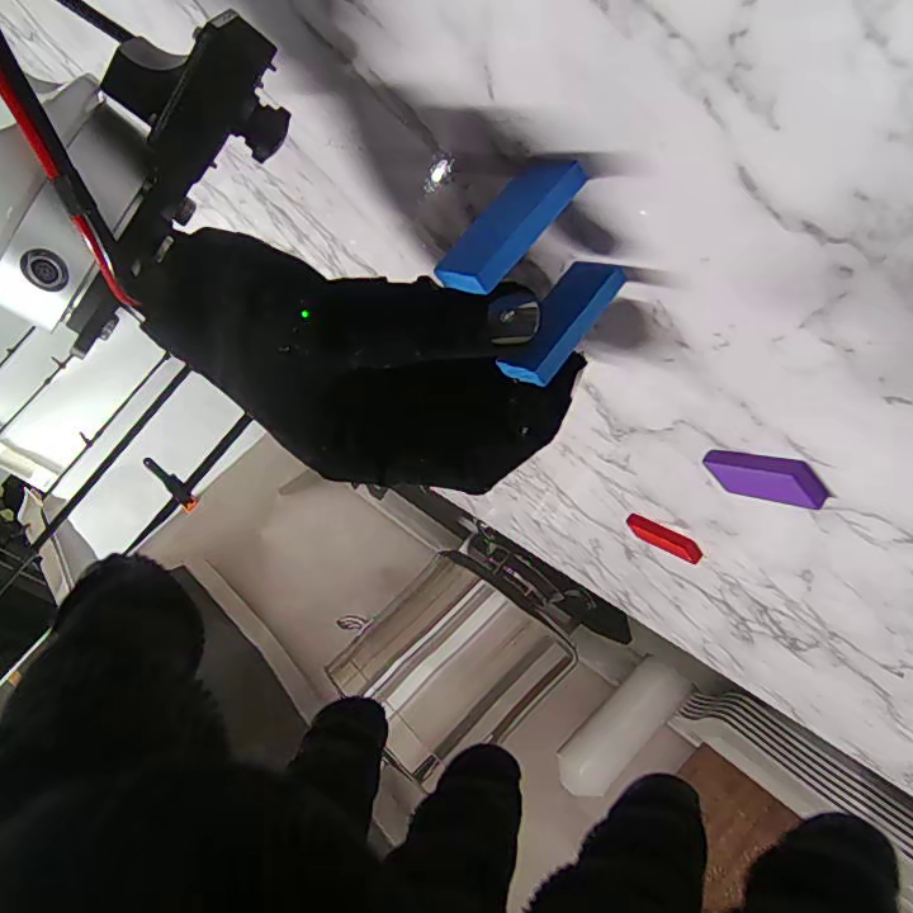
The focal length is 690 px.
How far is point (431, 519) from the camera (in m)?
1.016
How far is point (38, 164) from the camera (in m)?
0.189
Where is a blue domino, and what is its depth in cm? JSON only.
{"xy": [496, 242], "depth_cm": 18.6}
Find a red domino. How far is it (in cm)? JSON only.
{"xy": [654, 534], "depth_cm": 40.2}
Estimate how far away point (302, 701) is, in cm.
92.9
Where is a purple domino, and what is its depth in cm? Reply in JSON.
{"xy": [761, 477], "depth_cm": 25.0}
